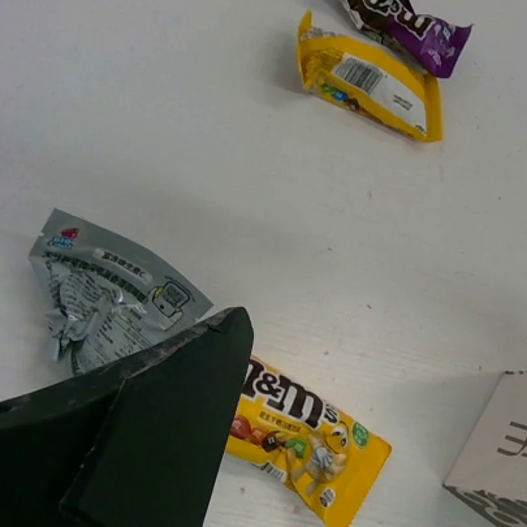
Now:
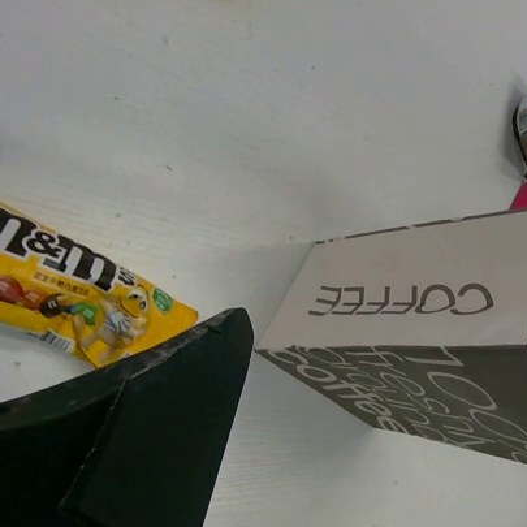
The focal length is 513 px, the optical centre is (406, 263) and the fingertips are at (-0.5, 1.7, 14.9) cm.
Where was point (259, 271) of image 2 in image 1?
[449, 403]
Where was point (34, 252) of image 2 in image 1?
[261, 393]
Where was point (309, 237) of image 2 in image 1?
[497, 367]
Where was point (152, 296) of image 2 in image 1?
[352, 431]
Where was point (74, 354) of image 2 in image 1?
[285, 484]
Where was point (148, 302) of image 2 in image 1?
[348, 438]
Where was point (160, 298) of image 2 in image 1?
[358, 433]
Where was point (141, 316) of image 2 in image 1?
[341, 453]
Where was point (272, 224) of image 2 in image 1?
[462, 354]
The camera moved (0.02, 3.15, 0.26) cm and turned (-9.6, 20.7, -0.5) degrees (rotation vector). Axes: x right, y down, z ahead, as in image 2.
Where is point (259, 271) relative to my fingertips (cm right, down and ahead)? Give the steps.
In image 1: (449, 403)
Lens distortion: small
Corrected for the turn = (449, 403) rotated by (9.6, -20.7, 0.5) degrees = (260, 316)
Disparity in y = 316 - 271 = 45 px
Pixels from centre = 316 - 263 = 53 px
Depth = (focal length × move down - pixels from centre × move ahead) / disparity = (513 × 3.15 - 53 × 0.26) / 45 = (1615.95 - 13.78) / 45 = 1602.17 / 45 = 35.6 cm
Right of the camera = (x - centre x) × depth / focal length = (259 - 406) × 35.6 / 513 = -10.2 cm
Down from the camera = (y - centre y) × depth / focal length = (271 - 263) × 35.6 / 513 = 0.6 cm
Offset = (right, down, depth) - fingertips = (-10.2, 0.6, 35.6) - (-0.5, 1.7, 14.9) = (-9.7, -1.1, 20.7) cm
Between the fingers? no
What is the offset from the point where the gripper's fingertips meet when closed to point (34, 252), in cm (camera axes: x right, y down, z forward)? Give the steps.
In image 1: (261, 393)
Lens distortion: small
Corrected for the turn = (261, 393) rotated by (9.6, -20.7, 0.5) degrees = (34, 317)
Disparity in y = 317 - 252 = 65 px
Pixels from centre = 317 - 263 = 54 px
Depth = (focal length × move down - pixels from centre × move ahead) / disparity = (513 × 3.15 - 54 × 0.26) / 65 = (1615.95 - 14.04) / 65 = 1601.91 / 65 = 24.6 cm
Right of the camera ≈ -18.1 cm
Down from the camera ≈ -0.5 cm
Offset = (right, down, depth) - fingertips = (-18.1, -0.5, 24.6) - (-0.5, 1.7, 14.9) = (-17.6, -2.2, 9.7) cm
Between the fingers? no
